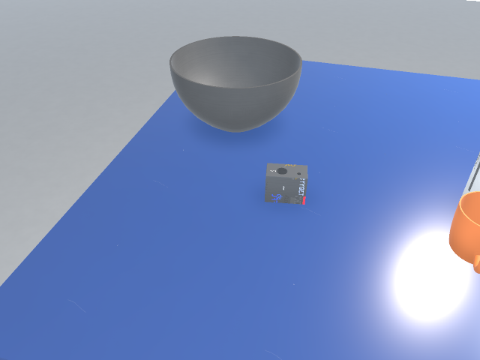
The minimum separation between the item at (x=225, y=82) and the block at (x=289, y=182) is 108 mm.
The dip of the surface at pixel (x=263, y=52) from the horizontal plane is 83 deg.
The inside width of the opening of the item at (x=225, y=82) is 230 mm.
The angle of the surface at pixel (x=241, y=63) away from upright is 21 deg.
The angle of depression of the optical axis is 38 deg.
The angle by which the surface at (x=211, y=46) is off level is 87 deg.
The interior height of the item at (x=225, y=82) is 121 mm.
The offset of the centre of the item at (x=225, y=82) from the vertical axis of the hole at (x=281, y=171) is 241 mm.
